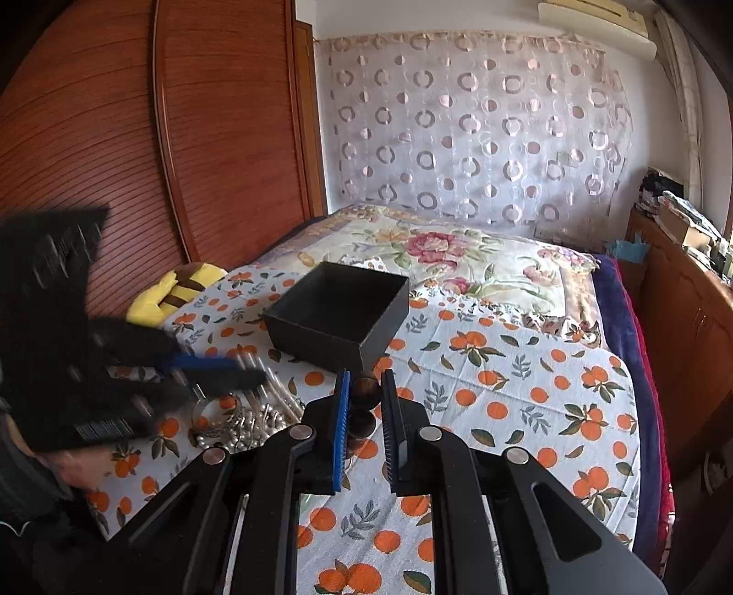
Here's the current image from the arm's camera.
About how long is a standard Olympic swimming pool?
50 metres

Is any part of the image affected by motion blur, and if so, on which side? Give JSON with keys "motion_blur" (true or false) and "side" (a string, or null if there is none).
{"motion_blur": true, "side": "left"}

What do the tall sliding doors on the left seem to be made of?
They seem to be made of reddish-brown wood.

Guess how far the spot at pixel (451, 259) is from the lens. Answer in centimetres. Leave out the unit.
105

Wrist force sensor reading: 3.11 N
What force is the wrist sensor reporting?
The wrist sensor is reporting a force of 3.11 N.

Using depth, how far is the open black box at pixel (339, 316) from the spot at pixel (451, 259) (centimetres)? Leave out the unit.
80

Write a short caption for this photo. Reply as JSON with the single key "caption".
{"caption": "Grippers reaching over a bed in a bedroom"}

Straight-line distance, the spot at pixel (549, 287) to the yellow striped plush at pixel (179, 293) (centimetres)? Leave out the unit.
117

